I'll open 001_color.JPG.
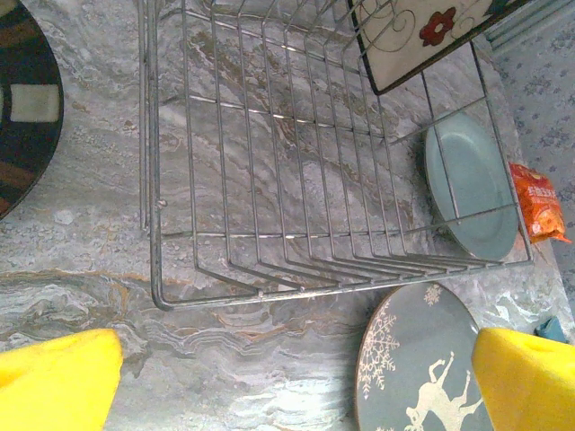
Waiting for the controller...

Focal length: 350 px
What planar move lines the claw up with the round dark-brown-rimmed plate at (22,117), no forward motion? 17.0 cm left, 3.4 cm up
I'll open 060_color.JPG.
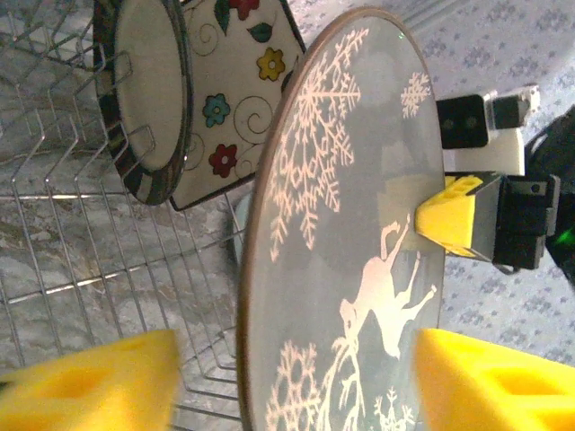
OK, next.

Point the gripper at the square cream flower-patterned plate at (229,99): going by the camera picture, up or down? Up
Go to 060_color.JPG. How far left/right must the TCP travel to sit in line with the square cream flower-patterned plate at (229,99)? 7.4 cm left
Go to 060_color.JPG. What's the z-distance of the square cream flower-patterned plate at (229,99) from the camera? 38.8 cm
